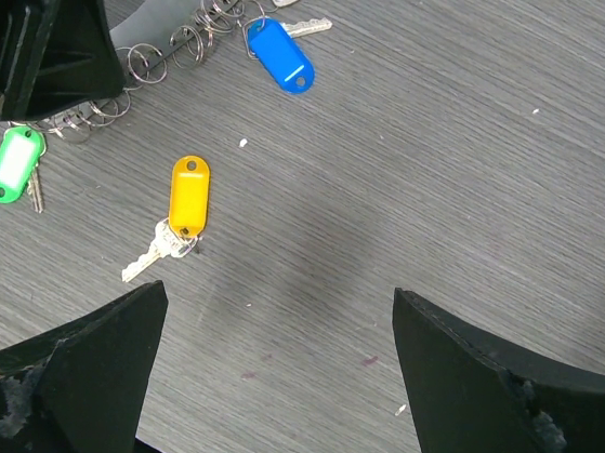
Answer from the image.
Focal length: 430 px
### Name the object, the green-tagged key @ column 24, row 145 or the blue-tagged key @ column 272, row 43, that is closer to the gripper's fingertips.
blue-tagged key

### In this wrist-camera shot, is the green-tagged key @ column 24, row 145 to the right or the left of the silver key @ column 298, row 29?
left

### To put the silver key @ column 298, row 29 at the green-tagged key @ column 24, row 145, which way in the frame must it move? Answer with up or down.
down

